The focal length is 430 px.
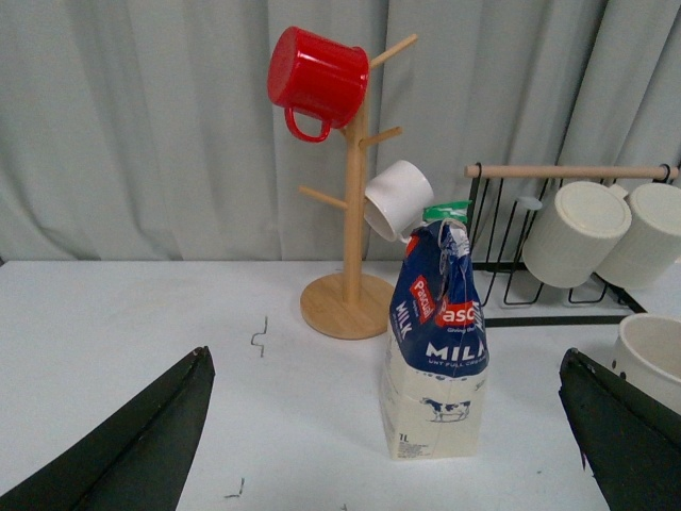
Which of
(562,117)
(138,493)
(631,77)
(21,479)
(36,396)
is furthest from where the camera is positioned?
(562,117)

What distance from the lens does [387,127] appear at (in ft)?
1.65

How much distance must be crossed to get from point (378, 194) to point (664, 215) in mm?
292

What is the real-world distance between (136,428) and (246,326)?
1.463 feet

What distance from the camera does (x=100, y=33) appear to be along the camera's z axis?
17.24 inches

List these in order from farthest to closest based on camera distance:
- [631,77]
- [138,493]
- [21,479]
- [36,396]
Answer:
[631,77] → [36,396] → [21,479] → [138,493]

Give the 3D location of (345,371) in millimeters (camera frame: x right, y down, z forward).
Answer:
(5, 114, 448)

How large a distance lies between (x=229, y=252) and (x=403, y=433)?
0.38 m

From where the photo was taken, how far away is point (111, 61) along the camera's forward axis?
1.492 feet

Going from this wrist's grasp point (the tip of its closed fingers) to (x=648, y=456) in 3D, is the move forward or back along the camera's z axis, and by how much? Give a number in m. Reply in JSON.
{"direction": "back", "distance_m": 0.027}

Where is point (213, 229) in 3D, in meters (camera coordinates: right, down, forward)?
(-0.175, -0.045, 0.584)

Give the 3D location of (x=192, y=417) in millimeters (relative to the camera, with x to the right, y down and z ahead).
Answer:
(-31, 32, 88)

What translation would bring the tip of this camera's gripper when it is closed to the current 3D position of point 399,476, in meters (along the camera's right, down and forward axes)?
(0.040, 0.155, 0.247)

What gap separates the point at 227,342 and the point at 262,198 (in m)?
0.19

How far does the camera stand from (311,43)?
1.144 ft

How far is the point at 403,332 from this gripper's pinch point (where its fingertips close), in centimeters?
21.9

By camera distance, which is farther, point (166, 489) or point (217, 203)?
point (217, 203)

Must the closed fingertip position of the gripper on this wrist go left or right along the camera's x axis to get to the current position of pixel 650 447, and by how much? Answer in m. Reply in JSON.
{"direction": "right", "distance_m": 0.046}

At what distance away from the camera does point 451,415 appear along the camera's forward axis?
0.32 m

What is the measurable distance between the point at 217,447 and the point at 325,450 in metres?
0.09

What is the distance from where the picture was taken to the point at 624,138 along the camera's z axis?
522 mm

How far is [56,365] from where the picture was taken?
45.0 centimetres

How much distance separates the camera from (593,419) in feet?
0.29

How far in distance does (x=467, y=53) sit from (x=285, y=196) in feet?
0.88

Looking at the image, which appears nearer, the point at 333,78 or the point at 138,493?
the point at 138,493

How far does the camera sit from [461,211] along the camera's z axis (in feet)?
0.95

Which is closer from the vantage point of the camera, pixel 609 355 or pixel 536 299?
pixel 609 355
